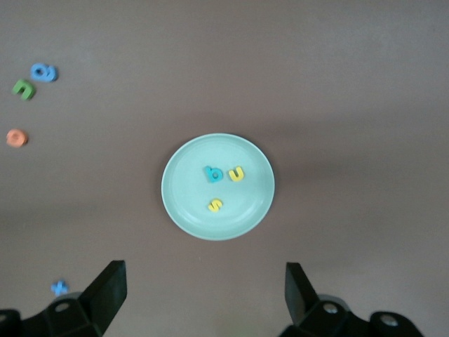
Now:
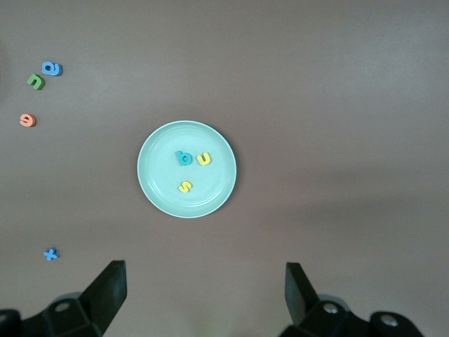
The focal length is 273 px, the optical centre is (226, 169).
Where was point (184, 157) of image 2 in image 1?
[214, 173]
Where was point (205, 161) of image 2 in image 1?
[237, 177]
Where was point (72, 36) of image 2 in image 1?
[68, 30]
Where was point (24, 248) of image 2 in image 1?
[25, 284]
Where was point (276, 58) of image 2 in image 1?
[319, 57]
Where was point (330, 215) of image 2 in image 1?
[366, 223]
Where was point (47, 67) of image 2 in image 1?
[38, 71]
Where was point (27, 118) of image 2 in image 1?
[16, 135]
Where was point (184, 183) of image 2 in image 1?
[214, 202]
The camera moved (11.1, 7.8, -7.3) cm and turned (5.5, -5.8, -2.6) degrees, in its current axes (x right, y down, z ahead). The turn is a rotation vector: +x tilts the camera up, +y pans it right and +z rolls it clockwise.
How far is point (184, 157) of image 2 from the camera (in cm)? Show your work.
Same point in image 1: (214, 173)
Lens distortion: small
Corrected for the turn = (214, 173) rotated by (-5.5, 5.8, 2.6) degrees = (241, 199)
Disparity in x = 241 - 184 = 57 px
Pixels from centre = 241 - 226 = 15 px
Depth = (focal length · move right - pixels from centre · move ahead) / disparity = (273 · 11.1 - 15 · (-7.3)) / 57 = (3030.3 - (-109.5)) / 57 = 3139.8 / 57 = 55.1 cm
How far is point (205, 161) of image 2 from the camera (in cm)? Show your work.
Same point in image 1: (237, 177)
Lens distortion: small
Corrected for the turn = (237, 177) rotated by (-5.5, 5.8, 2.6) degrees = (264, 205)
Disparity in x = 264 - 205 = 59 px
Pixels from centre = 264 - 226 = 38 px
Depth = (focal length · move right - pixels from centre · move ahead) / disparity = (273 · 11.1 - 38 · (-7.3)) / 59 = (3030.3 - (-277.4)) / 59 = 3307.7 / 59 = 56.1 cm
